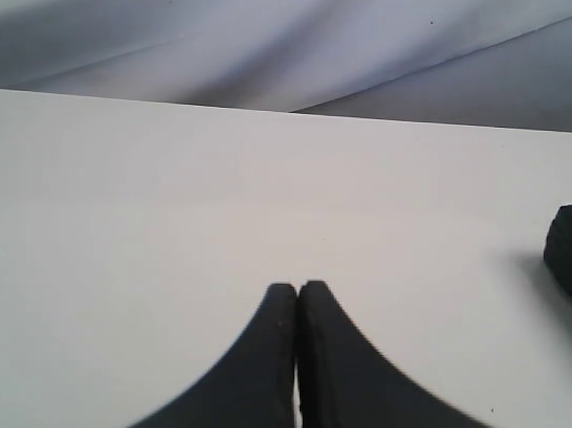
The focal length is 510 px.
- how far apart the surface at (19, 107) and the surface at (12, 26)
- 30.9 centimetres
- Tell me which of the surface at (193, 300) and the surface at (87, 377) is more distant from the lens.
- The surface at (193, 300)
- dist the surface at (483, 42) to the surface at (87, 377)?
- 80.6 centimetres
- Let me know the depth of the surface at (19, 107).
- 68.5 centimetres
